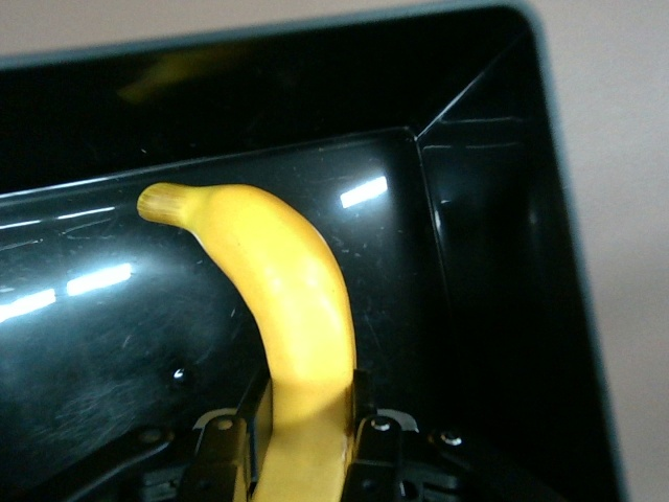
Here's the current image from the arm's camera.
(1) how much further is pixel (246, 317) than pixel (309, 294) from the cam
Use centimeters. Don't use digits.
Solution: six centimetres
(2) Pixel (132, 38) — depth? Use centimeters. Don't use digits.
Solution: twenty centimetres
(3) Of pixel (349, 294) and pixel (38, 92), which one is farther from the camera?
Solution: pixel (349, 294)
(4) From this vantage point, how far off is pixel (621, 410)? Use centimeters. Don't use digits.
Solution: twenty-four centimetres
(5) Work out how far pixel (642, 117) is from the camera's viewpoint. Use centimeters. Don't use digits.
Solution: twenty-four centimetres
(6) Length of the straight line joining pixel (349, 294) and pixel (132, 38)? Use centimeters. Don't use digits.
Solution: seventeen centimetres
